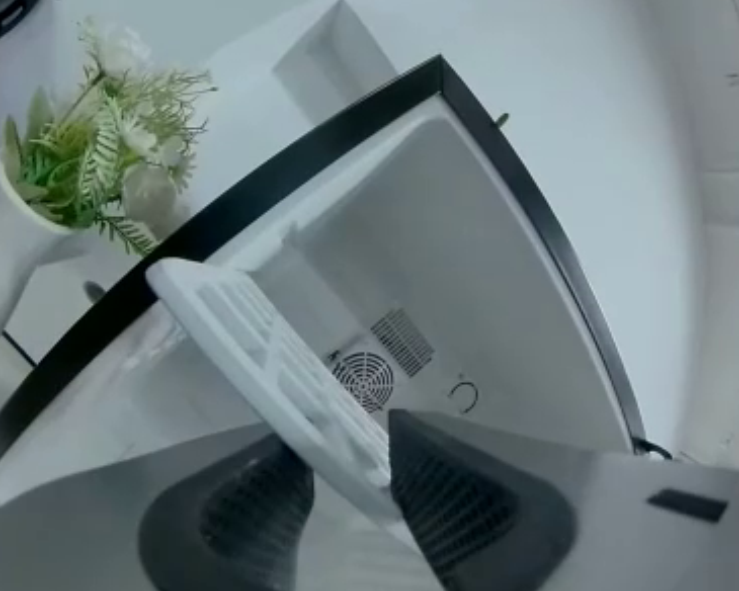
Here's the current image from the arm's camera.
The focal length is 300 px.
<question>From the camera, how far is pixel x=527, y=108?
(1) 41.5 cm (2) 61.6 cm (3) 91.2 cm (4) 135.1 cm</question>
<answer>(2) 61.6 cm</answer>
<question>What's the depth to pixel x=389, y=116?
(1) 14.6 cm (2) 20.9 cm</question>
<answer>(1) 14.6 cm</answer>
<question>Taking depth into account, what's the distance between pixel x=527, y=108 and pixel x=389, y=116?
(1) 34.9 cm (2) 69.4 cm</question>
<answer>(2) 69.4 cm</answer>
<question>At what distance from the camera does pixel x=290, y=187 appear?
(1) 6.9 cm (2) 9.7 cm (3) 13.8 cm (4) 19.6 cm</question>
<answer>(3) 13.8 cm</answer>
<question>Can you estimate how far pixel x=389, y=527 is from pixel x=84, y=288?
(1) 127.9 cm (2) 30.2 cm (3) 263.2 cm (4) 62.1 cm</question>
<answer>(4) 62.1 cm</answer>
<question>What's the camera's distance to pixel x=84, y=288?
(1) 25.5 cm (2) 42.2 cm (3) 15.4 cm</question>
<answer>(2) 42.2 cm</answer>
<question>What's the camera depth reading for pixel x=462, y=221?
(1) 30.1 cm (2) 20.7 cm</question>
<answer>(2) 20.7 cm</answer>
